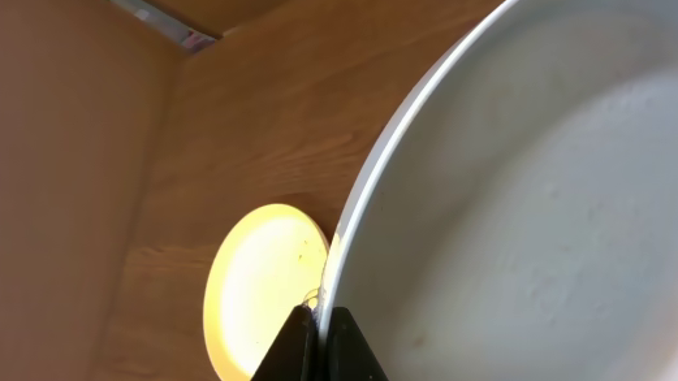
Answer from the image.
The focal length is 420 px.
pixel (168, 252) camera range - 61 centimetres
camera depth of the white plate at (553, 204) - 14 centimetres
the pale yellow-green plate at (260, 282) camera depth - 45 centimetres
pixel (78, 273) vs pixel (548, 288) depth delta - 51 centimetres
distance the pale yellow-green plate at (260, 282) to pixel (168, 252) - 23 centimetres
pixel (266, 187) camera distance - 51 centimetres
pixel (77, 64) observed depth - 67 centimetres
